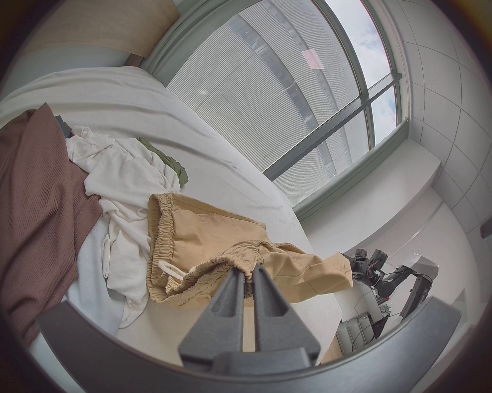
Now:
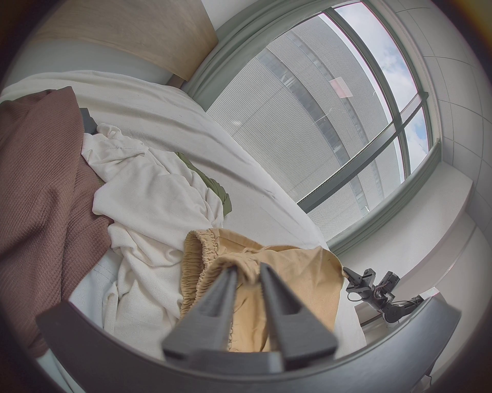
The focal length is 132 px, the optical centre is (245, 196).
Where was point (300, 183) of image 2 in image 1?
[264, 152]
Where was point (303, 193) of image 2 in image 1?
[271, 160]
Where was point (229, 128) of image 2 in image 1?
[191, 101]
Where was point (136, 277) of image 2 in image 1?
[120, 228]
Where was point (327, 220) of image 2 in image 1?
[292, 187]
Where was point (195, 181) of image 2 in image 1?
[154, 160]
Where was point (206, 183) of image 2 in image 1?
[164, 160]
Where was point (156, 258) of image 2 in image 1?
[131, 215]
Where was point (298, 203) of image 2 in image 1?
[265, 171]
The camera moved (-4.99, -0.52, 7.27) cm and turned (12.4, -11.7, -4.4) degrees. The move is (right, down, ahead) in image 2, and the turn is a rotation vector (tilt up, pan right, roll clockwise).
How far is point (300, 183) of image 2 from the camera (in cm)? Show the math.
Match in image 1: (264, 152)
Lens distortion: small
Corrected for the turn = (264, 152) rotated by (-12.4, 11.7, 4.4) degrees = (294, 183)
Disparity in x = 294 − 300 = -6 px, too small to triangulate
Depth by eye ≈ 130.5 cm
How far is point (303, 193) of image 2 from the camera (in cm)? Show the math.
Match in image 1: (271, 160)
Lens distortion: small
Corrected for the turn = (271, 160) rotated by (-12.4, 11.7, 4.4) degrees = (301, 191)
Disparity in x = 301 − 303 = -2 px, too small to triangulate
Depth by eye ≈ 137.3 cm
